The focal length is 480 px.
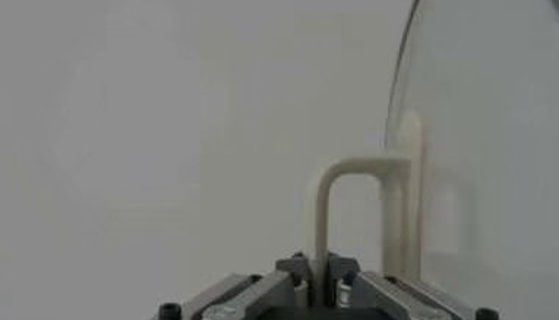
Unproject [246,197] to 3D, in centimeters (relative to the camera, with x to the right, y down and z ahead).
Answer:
(-3.7, 4.3, 55.3)

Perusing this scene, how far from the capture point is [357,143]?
0.533 metres

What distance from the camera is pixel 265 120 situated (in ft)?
1.790

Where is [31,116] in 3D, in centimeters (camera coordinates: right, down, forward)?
(-29.9, -5.3, 58.7)

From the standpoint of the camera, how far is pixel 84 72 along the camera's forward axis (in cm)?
57.4

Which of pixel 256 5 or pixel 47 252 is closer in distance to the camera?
pixel 256 5

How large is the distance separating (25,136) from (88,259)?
16.7 centimetres

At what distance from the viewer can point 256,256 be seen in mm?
555

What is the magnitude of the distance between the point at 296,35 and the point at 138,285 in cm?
34.3

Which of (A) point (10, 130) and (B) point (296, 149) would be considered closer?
(B) point (296, 149)

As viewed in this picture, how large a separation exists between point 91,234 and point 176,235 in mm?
105

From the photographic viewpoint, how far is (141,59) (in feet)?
1.847

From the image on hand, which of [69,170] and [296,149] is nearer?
[296,149]

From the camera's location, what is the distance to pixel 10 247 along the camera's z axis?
601 millimetres

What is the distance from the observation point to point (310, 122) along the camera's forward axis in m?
0.538

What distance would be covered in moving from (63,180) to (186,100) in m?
0.180

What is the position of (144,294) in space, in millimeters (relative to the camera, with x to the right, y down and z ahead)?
(-159, 157, 576)

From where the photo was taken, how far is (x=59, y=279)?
59.0cm

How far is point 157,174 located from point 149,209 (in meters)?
0.042

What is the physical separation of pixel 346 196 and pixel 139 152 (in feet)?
0.803

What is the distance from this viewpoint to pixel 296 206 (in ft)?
1.792
